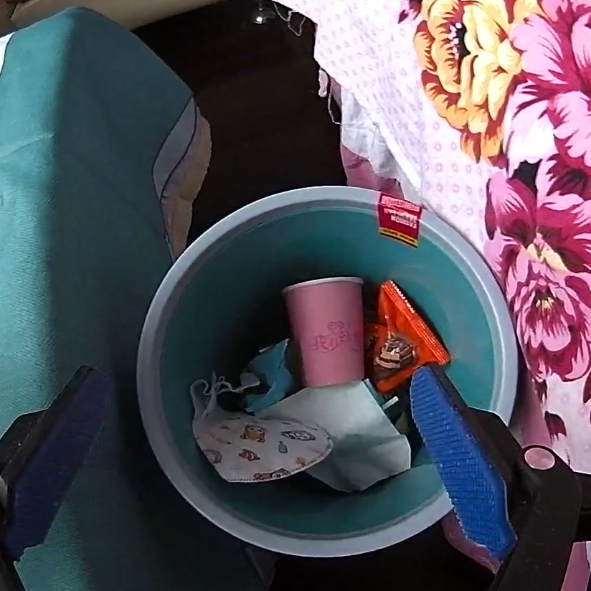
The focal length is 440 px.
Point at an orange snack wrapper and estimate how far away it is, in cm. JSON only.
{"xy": [403, 343], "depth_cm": 33.3}
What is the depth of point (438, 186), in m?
0.280
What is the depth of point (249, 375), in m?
0.350
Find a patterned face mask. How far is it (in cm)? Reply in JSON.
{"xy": [248, 450], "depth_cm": 28.0}
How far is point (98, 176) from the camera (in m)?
0.334
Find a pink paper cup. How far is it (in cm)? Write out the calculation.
Location: (323, 310)
Edge pixels: (321, 279), (336, 384)
Span in pixels = √((336 - 321)² + (384 - 279)²) = 106 px
Physical span ≈ 8.5 cm
Depth = focal length · physical span / span in pixels = 440 · 8.5 / 106 = 35.3 cm
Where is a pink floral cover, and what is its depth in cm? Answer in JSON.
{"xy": [582, 58], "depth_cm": 15.9}
